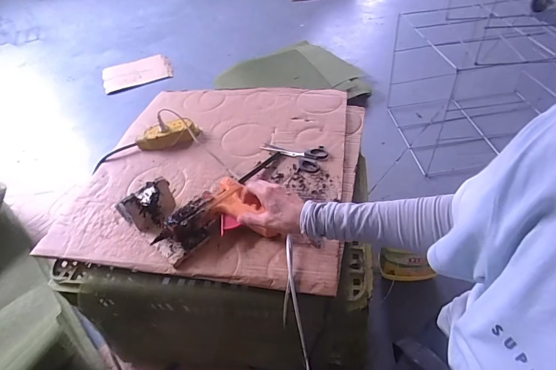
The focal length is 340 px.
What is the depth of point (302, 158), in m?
0.750
